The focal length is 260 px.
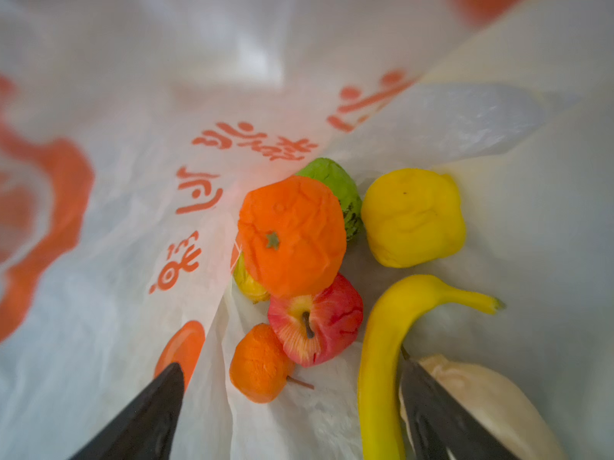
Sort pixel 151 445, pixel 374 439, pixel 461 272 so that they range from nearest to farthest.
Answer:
pixel 151 445 → pixel 374 439 → pixel 461 272

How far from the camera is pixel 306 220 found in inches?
5.25

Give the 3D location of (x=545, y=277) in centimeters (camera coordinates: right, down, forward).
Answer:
(16.0, 3.0, 18.3)

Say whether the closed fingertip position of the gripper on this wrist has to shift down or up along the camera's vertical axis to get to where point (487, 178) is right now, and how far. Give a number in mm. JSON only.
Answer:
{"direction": "up", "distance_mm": 88}

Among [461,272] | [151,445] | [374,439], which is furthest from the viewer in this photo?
[461,272]

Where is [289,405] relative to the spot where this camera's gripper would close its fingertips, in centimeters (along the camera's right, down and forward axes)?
(-0.8, 8.4, 11.6)

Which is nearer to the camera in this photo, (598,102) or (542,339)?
(542,339)

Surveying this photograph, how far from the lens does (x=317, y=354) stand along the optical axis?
16.4 cm

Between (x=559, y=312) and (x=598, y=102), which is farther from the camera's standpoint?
(x=598, y=102)

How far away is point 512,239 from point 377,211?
103 millimetres

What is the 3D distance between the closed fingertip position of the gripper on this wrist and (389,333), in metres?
0.11

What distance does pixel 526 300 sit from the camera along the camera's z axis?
183mm

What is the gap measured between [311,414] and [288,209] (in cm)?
16.2

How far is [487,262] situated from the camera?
0.20 meters

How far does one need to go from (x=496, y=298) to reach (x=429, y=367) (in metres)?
0.07

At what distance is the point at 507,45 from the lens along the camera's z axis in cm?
23.5

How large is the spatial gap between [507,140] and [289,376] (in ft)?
0.81

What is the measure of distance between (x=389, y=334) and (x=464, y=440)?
12.2 centimetres

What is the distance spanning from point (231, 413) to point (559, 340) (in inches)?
9.79

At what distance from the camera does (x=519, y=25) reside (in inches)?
9.27

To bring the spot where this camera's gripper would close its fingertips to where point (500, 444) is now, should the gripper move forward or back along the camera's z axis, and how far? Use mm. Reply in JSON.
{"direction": "back", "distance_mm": 32}

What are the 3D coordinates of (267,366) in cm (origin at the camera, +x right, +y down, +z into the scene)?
(-2.9, 9.3, 18.6)

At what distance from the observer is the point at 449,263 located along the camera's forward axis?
0.20 meters

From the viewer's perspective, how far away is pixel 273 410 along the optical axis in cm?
21.2

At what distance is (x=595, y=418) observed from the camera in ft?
0.52

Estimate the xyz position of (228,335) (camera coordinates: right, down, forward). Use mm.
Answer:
(-76, 95, 244)

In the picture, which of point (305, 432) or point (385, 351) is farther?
point (305, 432)
